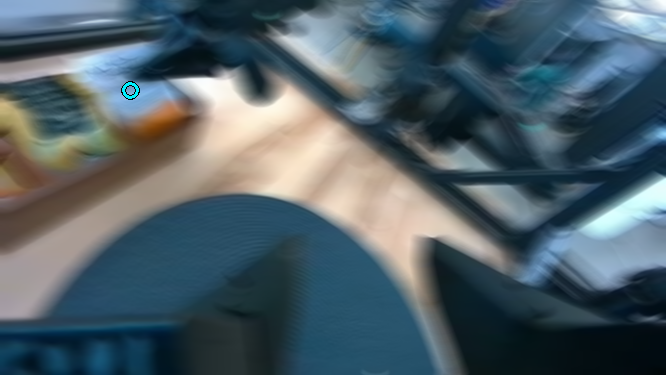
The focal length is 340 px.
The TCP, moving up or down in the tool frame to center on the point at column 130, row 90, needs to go 37 mm up.
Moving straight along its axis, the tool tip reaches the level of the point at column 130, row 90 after 231 mm.
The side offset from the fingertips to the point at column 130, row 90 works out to 205 mm left.
